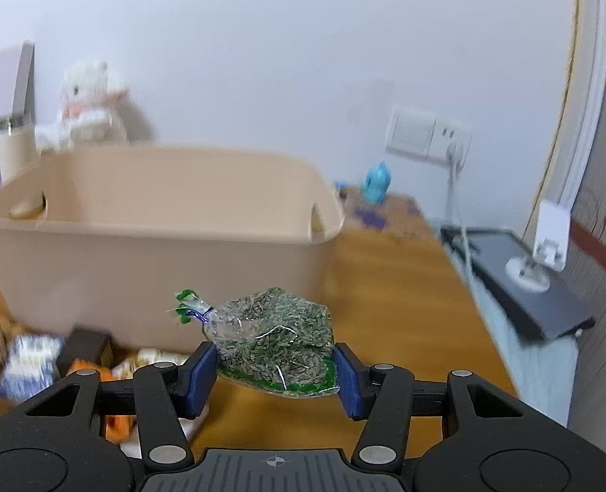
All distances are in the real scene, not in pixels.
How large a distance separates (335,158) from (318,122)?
7.9cm

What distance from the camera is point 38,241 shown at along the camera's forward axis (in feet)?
0.612

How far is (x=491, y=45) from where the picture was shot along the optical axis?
0.558 meters

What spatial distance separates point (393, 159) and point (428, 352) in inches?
18.32

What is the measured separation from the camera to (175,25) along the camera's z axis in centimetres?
55.4

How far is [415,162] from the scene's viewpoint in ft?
2.263

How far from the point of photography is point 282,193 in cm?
39.7

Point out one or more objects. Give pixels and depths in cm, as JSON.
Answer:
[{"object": "table", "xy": [392, 278], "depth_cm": 42.5}]

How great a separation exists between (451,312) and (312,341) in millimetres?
298

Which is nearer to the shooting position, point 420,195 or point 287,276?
point 287,276

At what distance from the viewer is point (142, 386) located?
8.0 cm

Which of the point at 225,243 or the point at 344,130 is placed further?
the point at 344,130

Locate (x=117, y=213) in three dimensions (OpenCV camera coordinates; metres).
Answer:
(-0.222, -0.042, 0.387)

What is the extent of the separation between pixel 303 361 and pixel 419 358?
8.48 inches

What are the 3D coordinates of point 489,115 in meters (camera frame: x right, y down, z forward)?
(0.387, -0.273, 0.630)

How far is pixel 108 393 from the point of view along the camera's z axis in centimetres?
8.2

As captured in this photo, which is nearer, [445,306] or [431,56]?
[445,306]

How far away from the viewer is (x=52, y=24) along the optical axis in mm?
517
